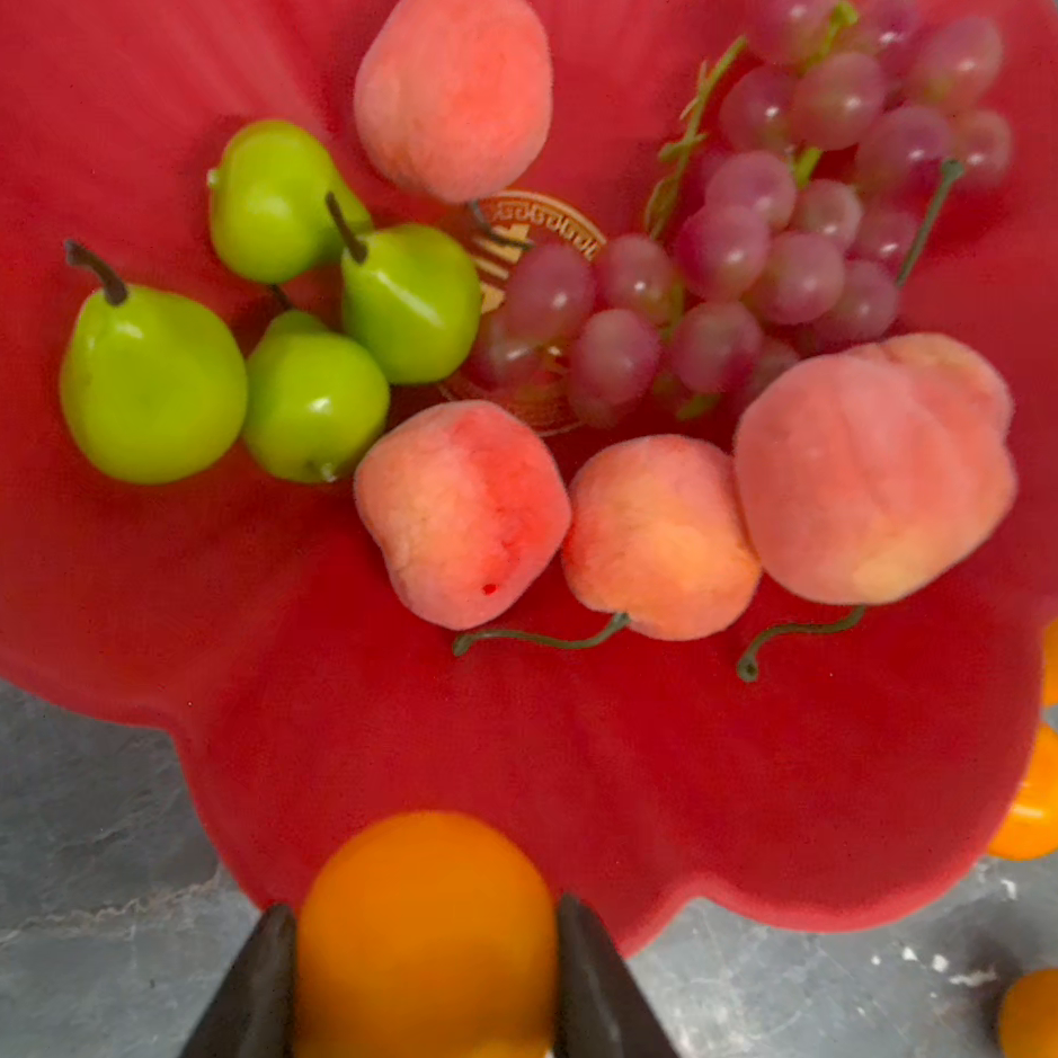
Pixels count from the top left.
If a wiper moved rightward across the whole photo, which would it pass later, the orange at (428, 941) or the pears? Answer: the orange
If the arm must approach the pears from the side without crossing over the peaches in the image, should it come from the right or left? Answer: left
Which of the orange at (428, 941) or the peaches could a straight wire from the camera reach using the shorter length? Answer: the orange
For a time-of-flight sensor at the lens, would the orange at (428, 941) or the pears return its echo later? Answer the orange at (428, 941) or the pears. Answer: the pears
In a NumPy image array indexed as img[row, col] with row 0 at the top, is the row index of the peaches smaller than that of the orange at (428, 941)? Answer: yes
